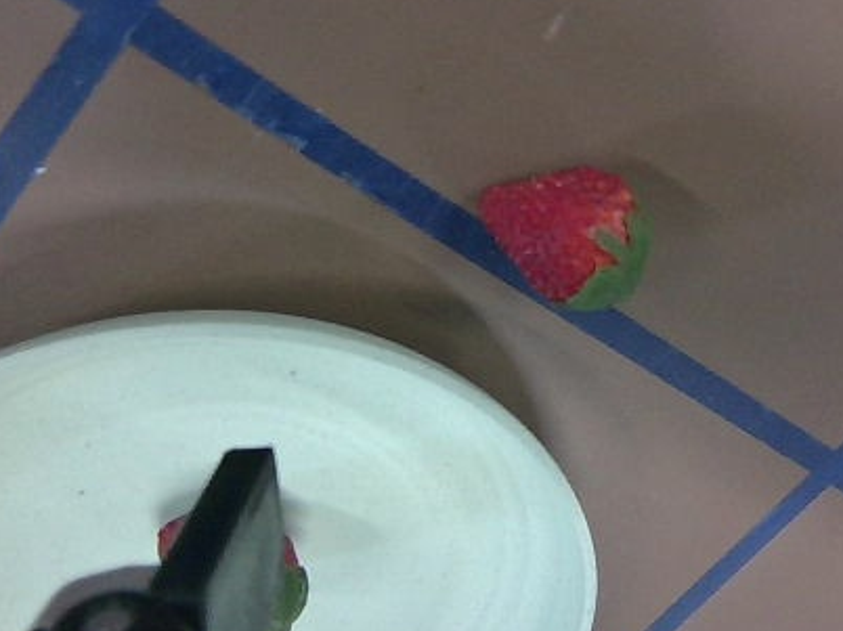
The straight-line distance between the gripper tips and the plate at (28, 476) is 14.1 cm.
In the pointing direction, the distance still to close between the jaws and the strawberry at (567, 225) is 5.3 cm.
